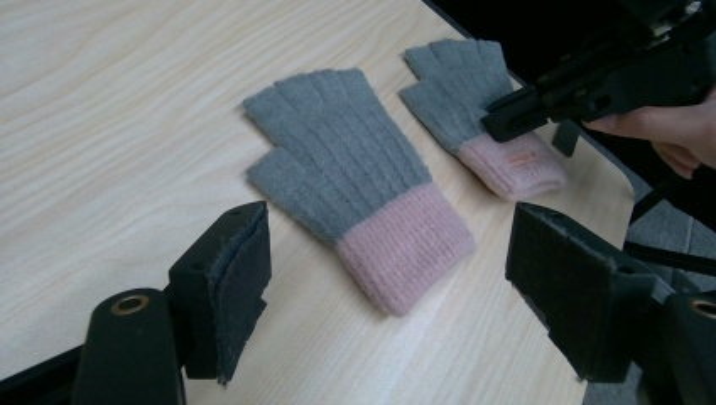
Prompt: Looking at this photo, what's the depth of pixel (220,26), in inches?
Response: Its depth is about 9.8 inches.

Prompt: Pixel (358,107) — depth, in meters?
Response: The depth is 0.247 meters.

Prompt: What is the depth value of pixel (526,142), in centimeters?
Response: Around 27.9 centimeters.

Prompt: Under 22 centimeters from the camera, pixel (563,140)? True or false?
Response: false

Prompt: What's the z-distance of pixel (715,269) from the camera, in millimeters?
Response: 1058 millimeters or so.

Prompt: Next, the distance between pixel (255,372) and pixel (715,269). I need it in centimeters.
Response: roughly 141.2 centimeters

